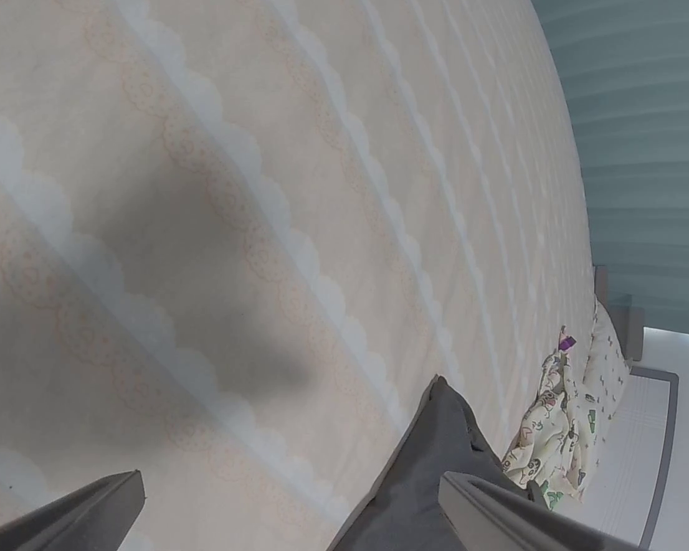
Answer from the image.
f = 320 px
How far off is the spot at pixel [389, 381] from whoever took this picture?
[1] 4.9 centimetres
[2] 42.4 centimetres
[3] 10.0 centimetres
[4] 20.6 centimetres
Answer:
[4]
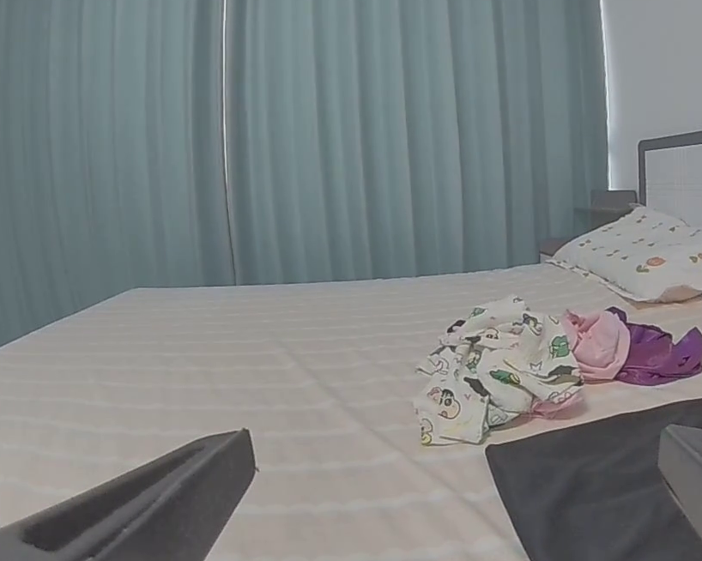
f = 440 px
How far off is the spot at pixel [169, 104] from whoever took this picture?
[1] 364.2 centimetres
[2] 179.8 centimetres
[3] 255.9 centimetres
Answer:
[2]
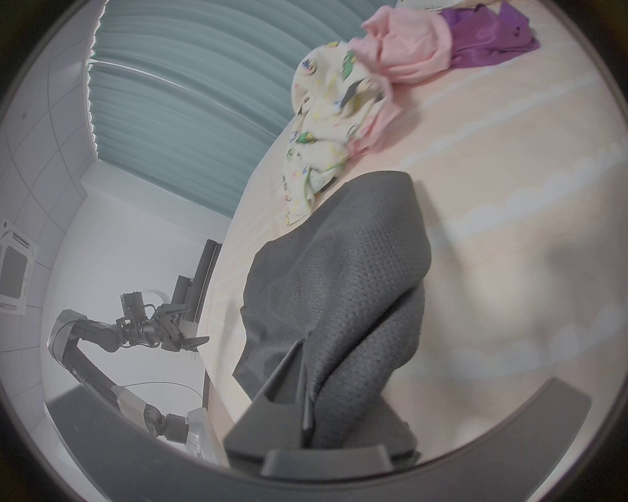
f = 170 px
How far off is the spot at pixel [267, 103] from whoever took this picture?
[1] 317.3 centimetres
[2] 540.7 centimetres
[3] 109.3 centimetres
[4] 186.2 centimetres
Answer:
[3]
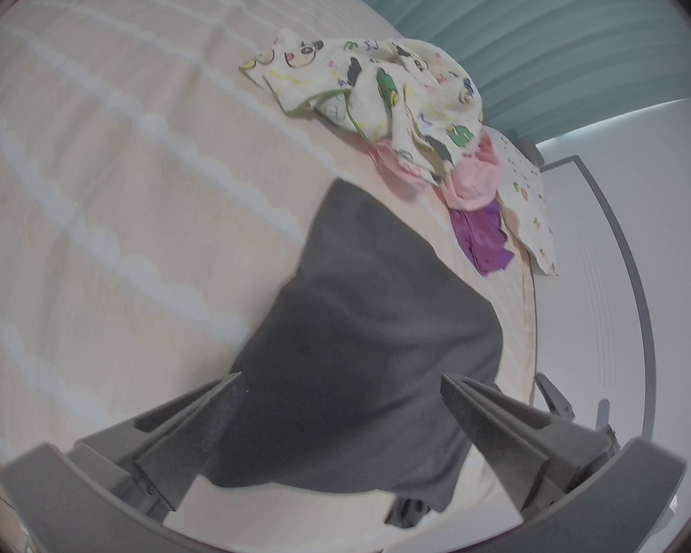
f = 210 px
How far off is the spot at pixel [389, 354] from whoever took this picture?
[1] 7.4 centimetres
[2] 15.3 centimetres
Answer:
[2]
